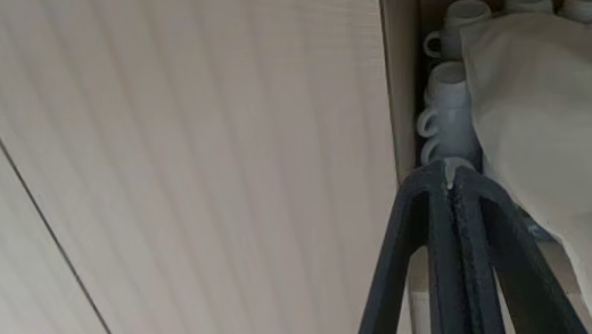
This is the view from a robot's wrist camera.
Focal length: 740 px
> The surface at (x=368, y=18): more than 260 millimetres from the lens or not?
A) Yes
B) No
A
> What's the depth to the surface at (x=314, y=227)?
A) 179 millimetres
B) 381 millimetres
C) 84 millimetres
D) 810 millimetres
D
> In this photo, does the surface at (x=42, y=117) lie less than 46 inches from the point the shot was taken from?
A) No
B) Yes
B
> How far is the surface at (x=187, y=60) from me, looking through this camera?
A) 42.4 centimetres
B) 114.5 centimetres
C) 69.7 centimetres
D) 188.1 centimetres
C
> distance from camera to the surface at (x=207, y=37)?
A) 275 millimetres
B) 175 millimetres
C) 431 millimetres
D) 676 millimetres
D
